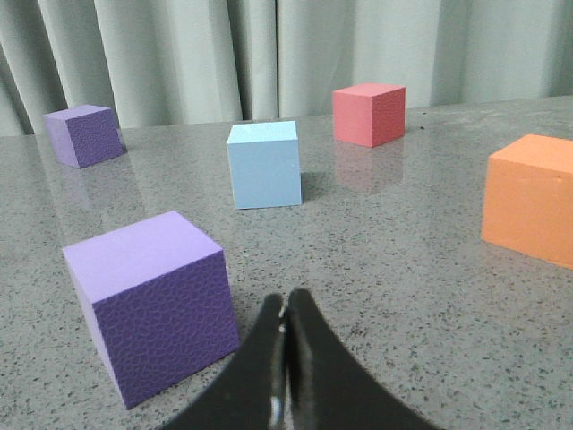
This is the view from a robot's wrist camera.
If a laser pointer's dot moved from the orange block near (528, 202) to the medium blue block near (263, 148) on a screen displaying this picture, would it travel right or left?
left
To start with the leftmost of the two items in the image, which should the arm pick up, the medium blue block near (263, 148) or the orange block near (528, 202)?
the medium blue block
